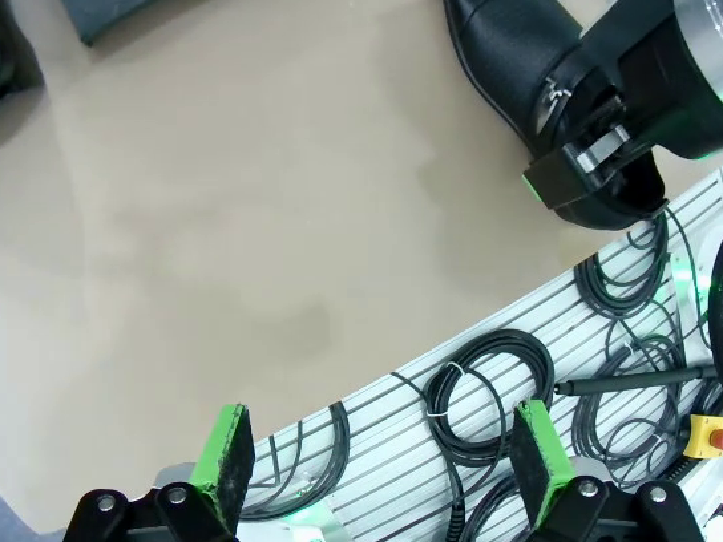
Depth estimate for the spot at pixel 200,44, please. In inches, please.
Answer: 12.3
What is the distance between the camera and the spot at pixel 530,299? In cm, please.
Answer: 57.4
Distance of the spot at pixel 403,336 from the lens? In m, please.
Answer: 0.385
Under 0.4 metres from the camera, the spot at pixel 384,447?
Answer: No
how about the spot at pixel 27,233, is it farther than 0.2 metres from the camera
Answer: Yes
